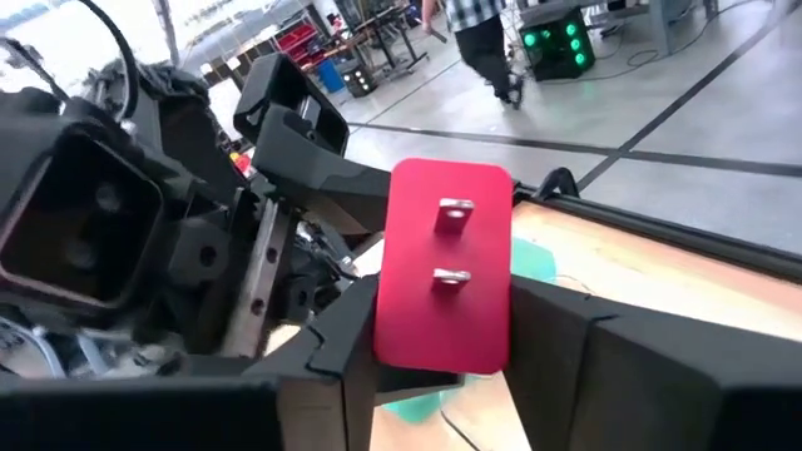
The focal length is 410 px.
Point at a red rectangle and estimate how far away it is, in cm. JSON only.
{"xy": [441, 332], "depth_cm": 8.5}
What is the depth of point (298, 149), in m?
0.144
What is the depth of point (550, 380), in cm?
7.0
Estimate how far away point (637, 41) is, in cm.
318.3
